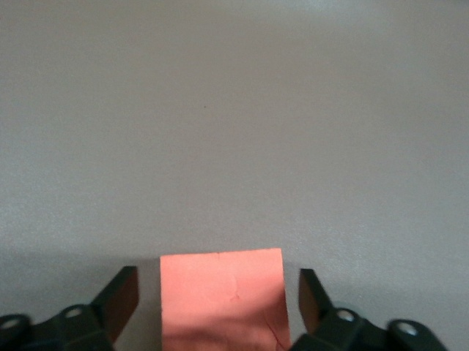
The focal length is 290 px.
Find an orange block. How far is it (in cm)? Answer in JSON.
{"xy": [223, 303], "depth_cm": 12.6}
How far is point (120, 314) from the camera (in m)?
0.129
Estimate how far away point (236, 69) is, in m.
0.232
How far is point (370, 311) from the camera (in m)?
0.197
